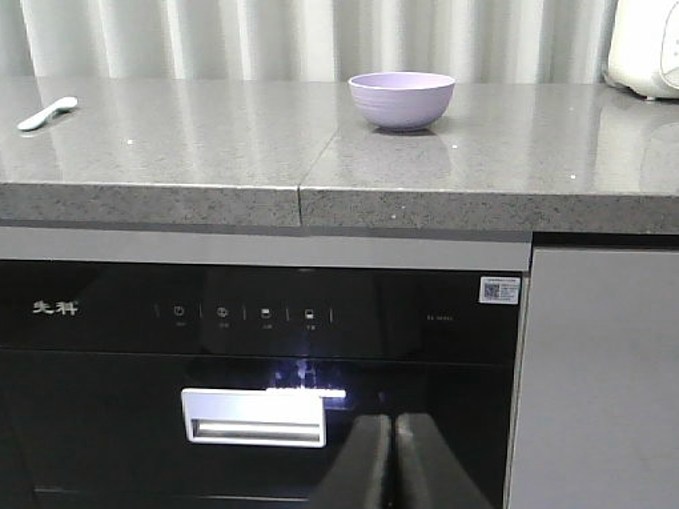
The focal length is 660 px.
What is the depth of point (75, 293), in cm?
70.1
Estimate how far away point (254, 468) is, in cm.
79.6
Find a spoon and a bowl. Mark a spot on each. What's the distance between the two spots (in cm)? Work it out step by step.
Spoon: pixel (48, 115), depth ≈ 87.3 cm
Bowl: pixel (401, 99), depth ≈ 77.4 cm
Offset in the image plane ≈ 46.2 cm
Depth offset = 87.3 - 77.4 = 9.9 cm
Total distance = √(offset in the image plane² + depth offset²) = √(46.2² + 9.9²) = 47.2 cm
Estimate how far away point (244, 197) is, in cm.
62.6
